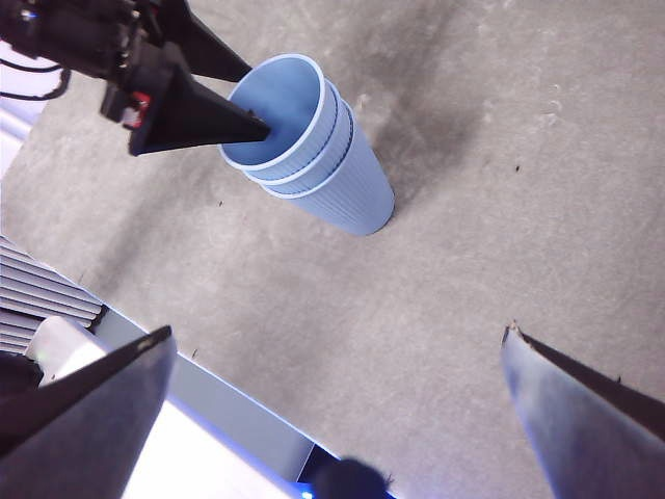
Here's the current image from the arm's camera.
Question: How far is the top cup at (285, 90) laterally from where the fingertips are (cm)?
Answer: 3.7 cm left

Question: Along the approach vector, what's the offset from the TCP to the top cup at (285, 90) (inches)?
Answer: 8.8 in

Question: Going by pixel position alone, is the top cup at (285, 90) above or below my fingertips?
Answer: above

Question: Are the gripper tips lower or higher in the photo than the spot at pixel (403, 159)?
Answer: lower

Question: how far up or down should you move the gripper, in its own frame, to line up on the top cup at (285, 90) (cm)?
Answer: 5.7 cm up

